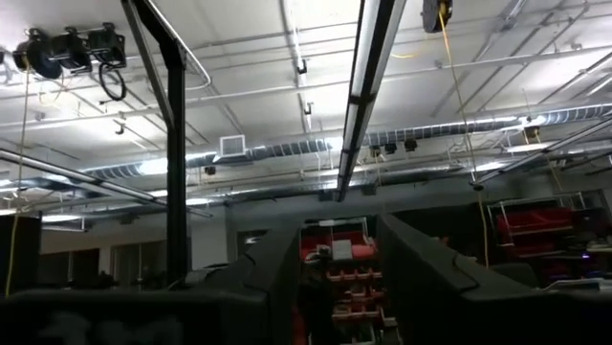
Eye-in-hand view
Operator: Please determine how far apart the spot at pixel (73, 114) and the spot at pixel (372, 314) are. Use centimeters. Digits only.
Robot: 359
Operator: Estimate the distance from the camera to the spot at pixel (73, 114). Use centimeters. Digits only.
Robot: 330
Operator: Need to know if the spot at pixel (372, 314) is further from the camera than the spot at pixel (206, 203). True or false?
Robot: false
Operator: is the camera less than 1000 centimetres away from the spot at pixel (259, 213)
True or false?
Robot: true
